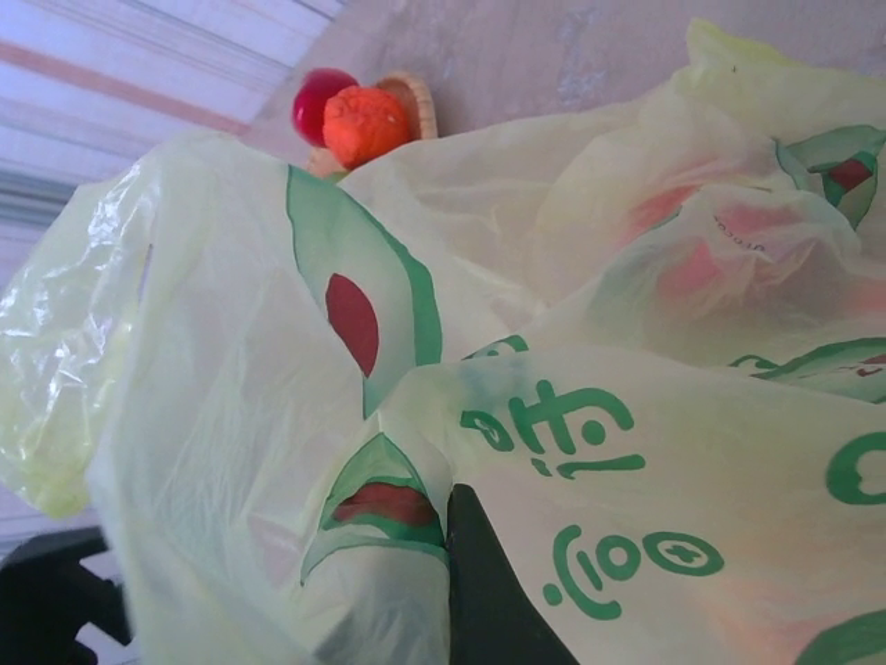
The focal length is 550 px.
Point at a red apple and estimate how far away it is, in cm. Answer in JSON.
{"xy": [321, 101], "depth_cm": 38.6}
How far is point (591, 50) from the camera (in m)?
0.30
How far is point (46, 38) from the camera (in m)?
0.53
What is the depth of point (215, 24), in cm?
53.3
